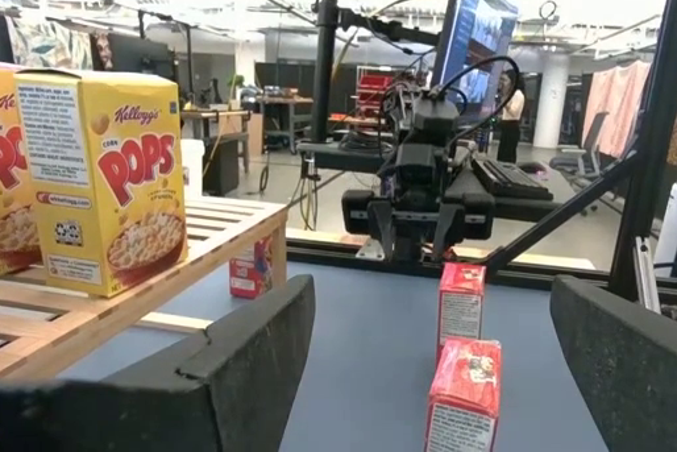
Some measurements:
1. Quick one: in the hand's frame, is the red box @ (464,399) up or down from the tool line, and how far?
13.3 cm down.
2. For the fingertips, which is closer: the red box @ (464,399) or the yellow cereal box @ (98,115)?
The red box.
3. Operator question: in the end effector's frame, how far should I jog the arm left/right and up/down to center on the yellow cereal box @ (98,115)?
16.8 cm to the left, 3.1 cm up.
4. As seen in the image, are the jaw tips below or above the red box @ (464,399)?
Above.
